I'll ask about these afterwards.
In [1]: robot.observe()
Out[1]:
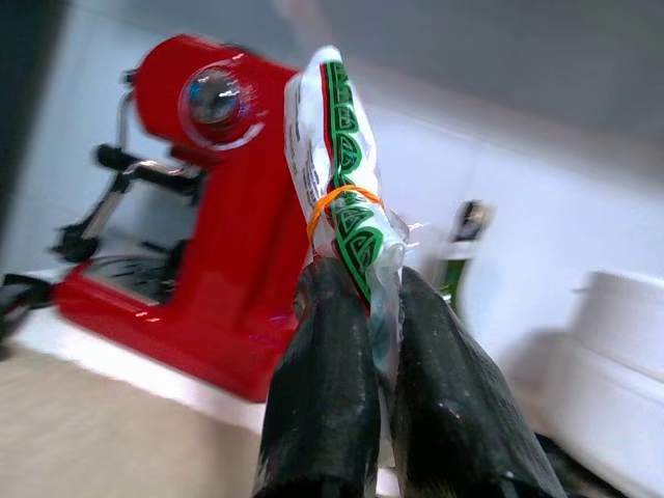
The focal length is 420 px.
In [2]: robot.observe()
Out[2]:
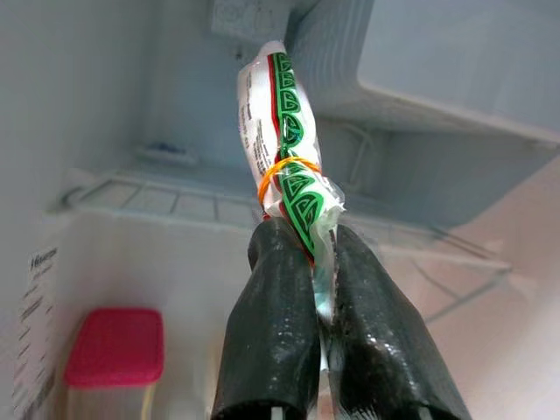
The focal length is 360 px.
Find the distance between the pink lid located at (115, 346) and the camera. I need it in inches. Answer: 10.1 inches
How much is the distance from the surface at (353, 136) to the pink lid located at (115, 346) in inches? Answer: 14.1 inches
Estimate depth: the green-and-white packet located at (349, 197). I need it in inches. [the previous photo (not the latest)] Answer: 4.0 inches
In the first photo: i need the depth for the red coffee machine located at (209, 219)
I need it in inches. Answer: 14.4 inches
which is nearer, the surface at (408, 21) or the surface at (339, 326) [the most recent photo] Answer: The surface at (339, 326)
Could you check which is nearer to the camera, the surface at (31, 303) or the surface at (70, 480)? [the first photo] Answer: The surface at (70, 480)
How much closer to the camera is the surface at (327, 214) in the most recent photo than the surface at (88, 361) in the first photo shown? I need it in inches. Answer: 9.6 inches
